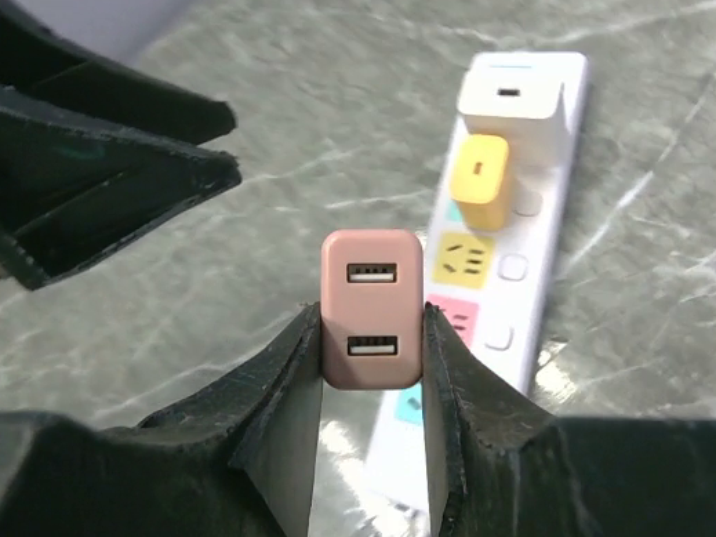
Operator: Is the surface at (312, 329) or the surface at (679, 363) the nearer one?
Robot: The surface at (312, 329)
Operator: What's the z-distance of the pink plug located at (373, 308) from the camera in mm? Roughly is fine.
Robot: 133 mm
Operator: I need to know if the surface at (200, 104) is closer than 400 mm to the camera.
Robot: Yes
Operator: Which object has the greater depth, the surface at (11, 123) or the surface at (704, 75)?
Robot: The surface at (704, 75)
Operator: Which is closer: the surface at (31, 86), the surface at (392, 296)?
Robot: The surface at (392, 296)
